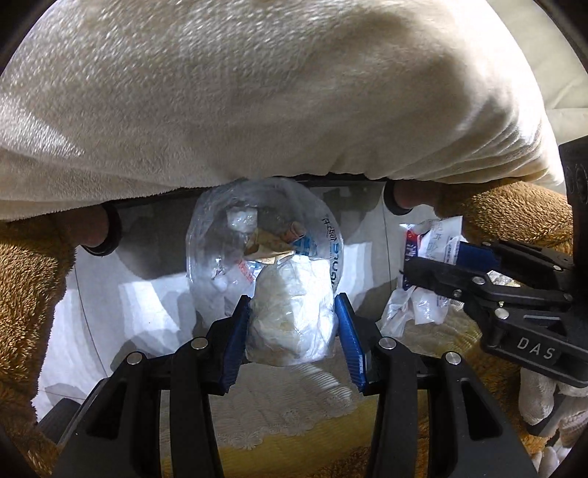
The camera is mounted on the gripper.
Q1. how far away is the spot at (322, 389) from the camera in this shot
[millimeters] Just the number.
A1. 273

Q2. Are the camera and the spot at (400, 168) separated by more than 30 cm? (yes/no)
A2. no

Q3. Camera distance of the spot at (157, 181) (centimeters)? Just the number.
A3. 10.1

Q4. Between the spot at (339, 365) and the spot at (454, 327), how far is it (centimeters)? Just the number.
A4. 24.4

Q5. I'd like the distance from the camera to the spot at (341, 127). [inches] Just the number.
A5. 3.4

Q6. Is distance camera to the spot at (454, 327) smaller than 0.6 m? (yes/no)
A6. yes

